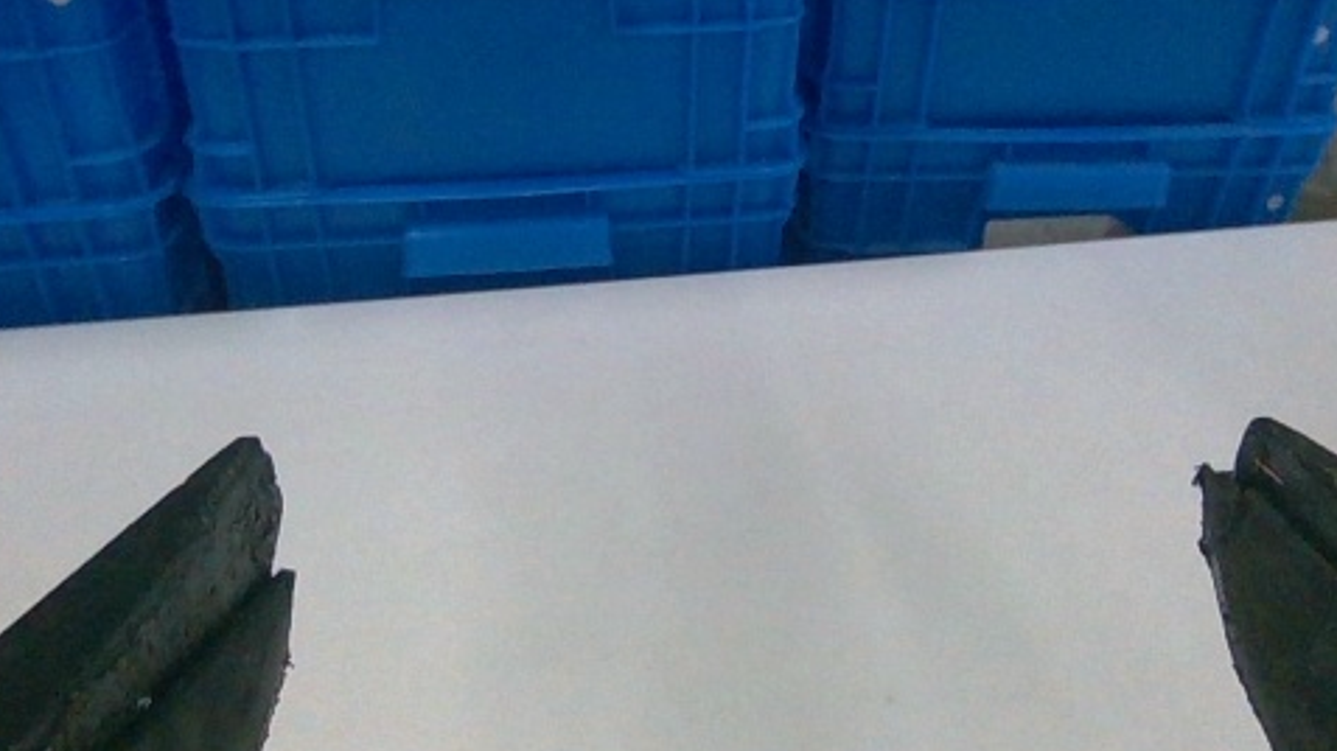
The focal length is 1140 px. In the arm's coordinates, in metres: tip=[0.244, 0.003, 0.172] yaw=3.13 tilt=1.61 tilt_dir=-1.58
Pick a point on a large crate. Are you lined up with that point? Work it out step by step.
Large crate: at (533, 15)
Where the gripper would land if lowered straight down: below the picture
Error right in the picture ≈ -0.061 m
Error up in the picture ≈ 0.429 m
Picture right, in the arm's axes = (cos(yaw), sin(yaw)) = (cos(3.13), sin(3.13)) = (-1.000, 0.012)
Picture up, in the arm's axes = (-sin(yaw), cos(yaw)) = (-0.012, -1.000)
Move = error right * picture right + error up * picture up = -0.061 * (-1.000, 0.012) + 0.429 * (-0.012, -1.000) = (0.056, -0.430) m
New position = tip + move = (0.244, 0.003) + (0.056, -0.430) = (0.300, -0.427) m
Length of the move = sqrt(0.056^2 + (-0.430)^2) = 0.434 m
Lined up (within 0.02 m)? 0.434 >= 0.02, so no
